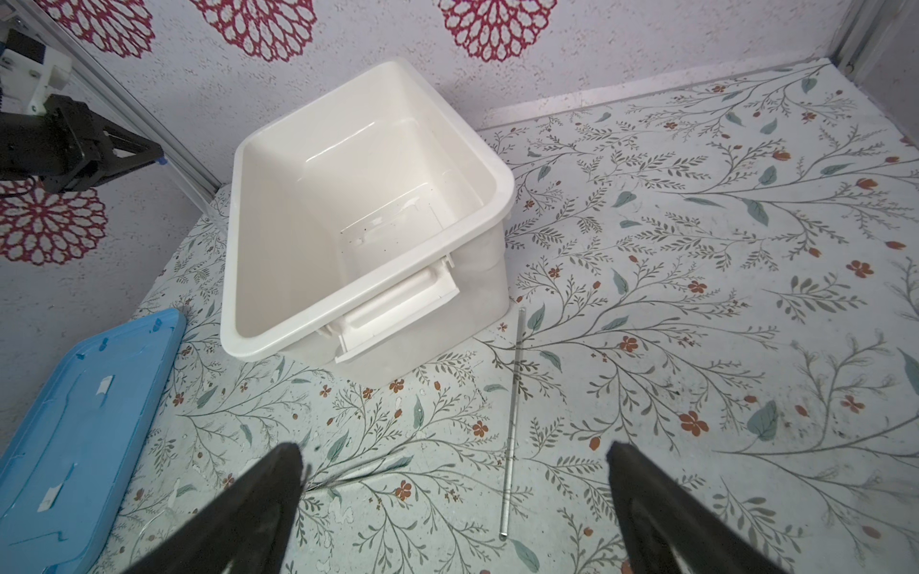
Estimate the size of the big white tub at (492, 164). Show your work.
Real span ≈ 37.0 cm
Edges: (359, 383), (385, 62)
Span in pixels = √((385 − 359)² + (383 − 62)²) = 322 px
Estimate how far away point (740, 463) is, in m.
0.24
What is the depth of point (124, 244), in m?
0.64
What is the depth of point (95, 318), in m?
0.59
